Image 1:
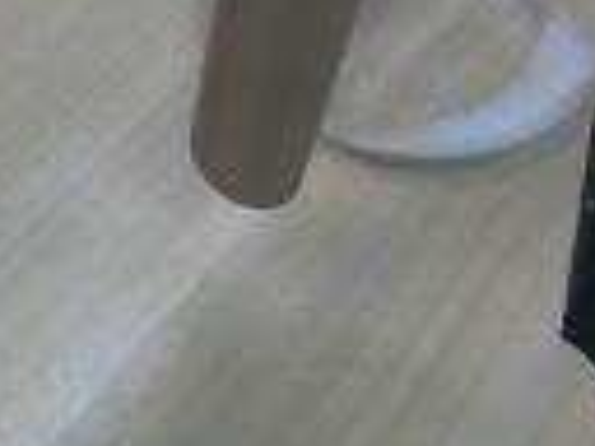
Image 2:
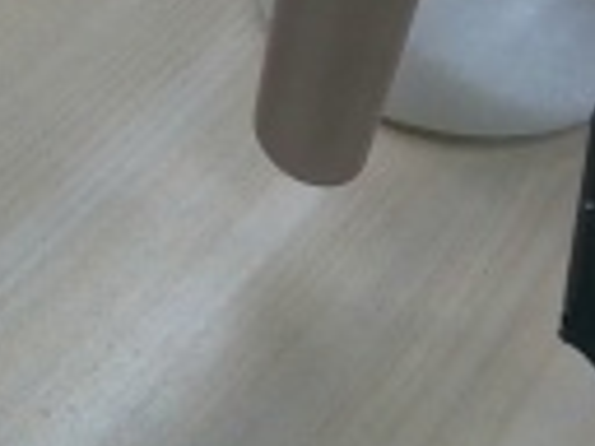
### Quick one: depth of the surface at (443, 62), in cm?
Around 17.4 cm

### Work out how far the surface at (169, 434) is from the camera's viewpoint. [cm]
Around 15.5 cm

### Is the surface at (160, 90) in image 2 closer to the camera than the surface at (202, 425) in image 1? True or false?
False

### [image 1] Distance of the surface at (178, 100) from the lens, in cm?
Around 19.0 cm

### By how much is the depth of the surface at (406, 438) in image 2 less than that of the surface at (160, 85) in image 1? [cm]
3.1 cm

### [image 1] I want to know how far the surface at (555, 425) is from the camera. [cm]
Around 16.7 cm

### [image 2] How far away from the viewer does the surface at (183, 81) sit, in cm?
Around 19.2 cm

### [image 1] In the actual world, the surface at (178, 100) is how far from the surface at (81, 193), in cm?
Around 2.9 cm

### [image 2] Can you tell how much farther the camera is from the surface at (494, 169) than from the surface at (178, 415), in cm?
Around 3.3 cm

